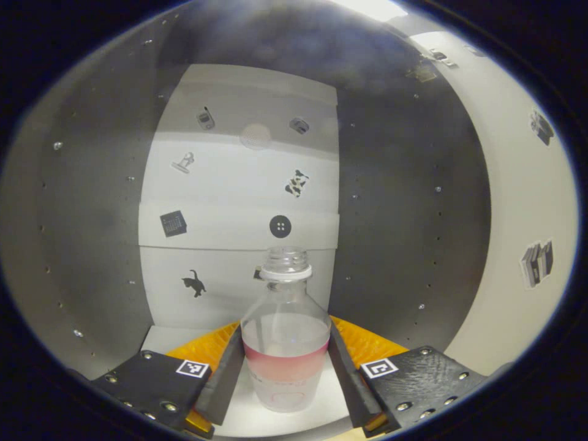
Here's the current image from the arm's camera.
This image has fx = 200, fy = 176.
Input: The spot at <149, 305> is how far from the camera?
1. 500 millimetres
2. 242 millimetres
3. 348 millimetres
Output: 2
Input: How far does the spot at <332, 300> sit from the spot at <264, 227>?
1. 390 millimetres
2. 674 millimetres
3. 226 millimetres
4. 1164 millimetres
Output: 3
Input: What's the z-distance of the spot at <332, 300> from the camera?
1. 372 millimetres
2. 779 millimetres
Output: 1
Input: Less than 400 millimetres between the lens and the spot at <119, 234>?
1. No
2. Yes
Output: 2
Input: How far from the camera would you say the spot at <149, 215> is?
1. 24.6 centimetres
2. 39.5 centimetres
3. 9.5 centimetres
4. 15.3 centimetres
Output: 1
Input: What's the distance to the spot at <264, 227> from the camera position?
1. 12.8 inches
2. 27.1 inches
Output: 1
